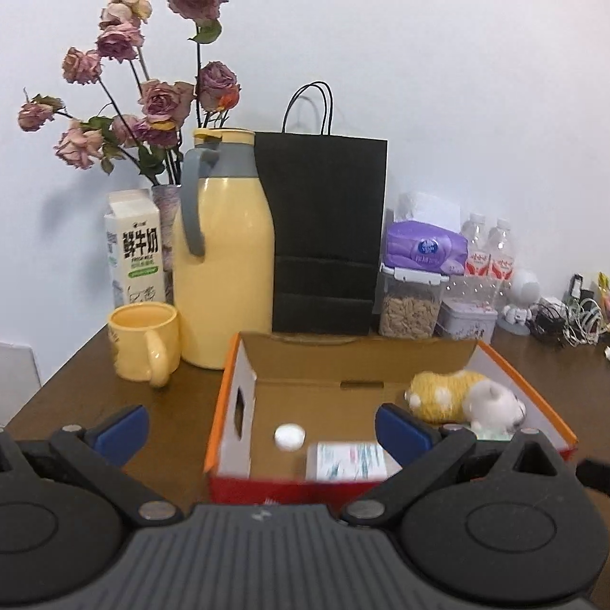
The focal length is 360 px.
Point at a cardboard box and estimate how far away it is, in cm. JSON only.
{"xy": [330, 386], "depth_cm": 44.2}
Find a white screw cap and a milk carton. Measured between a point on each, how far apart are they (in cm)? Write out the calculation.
White screw cap: at (290, 436), depth ≈ 33.9 cm
Milk carton: at (134, 231), depth ≈ 50.0 cm
Difference across the image ≈ 33.1 cm
Depth difference = 50.0 - 33.9 = 16.1 cm
Straight-line distance = √(difference across the image² + depth difference²) = √(33.1² + 16.1²) = 36.8 cm
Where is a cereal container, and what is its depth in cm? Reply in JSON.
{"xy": [412, 294], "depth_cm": 54.6}
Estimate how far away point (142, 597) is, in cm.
3.7
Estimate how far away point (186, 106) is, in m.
0.42
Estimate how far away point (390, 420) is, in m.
0.12
